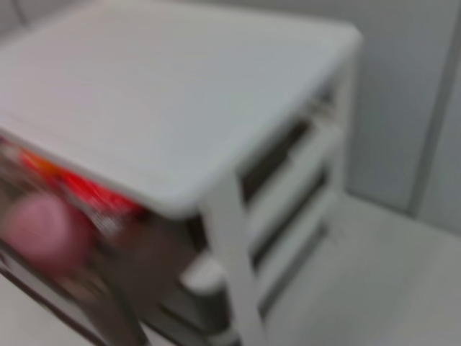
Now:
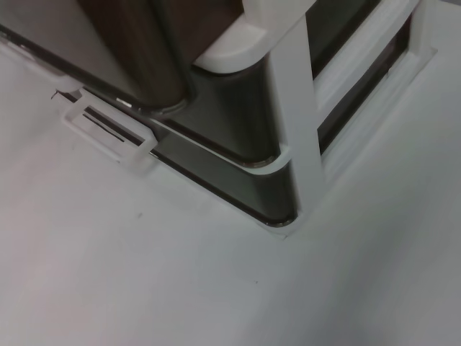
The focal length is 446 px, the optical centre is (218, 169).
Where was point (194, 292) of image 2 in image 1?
out of view
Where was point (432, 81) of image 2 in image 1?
[340, 257]
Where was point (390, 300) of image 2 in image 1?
out of view
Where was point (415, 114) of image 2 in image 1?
[329, 283]
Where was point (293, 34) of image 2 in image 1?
[241, 262]
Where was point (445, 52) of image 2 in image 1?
[348, 235]
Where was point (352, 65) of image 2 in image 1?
[280, 262]
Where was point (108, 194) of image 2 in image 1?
out of view
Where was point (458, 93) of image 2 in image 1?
[358, 267]
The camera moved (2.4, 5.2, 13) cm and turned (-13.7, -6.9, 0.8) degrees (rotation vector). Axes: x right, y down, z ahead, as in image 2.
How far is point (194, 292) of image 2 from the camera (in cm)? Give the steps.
In image 1: out of view, so can't triangulate
Estimated depth ≈ 35.4 cm
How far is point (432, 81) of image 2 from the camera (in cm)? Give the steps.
In image 1: (340, 257)
Lens distortion: small
Without the rotation = (340, 257) rotated by (13.7, 6.9, -0.8) degrees = (398, 148)
Disparity in y = 148 - 81 = 67 px
Pixels from centre = 148 - 169 = -21 px
Depth = (focal length * move down - pixels from centre * move ahead) / disparity = (446 * 5.2 - (-21) * 13) / 67 = (2319.2 - (-273)) / 67 = 2592.2 / 67 = 38.7 cm
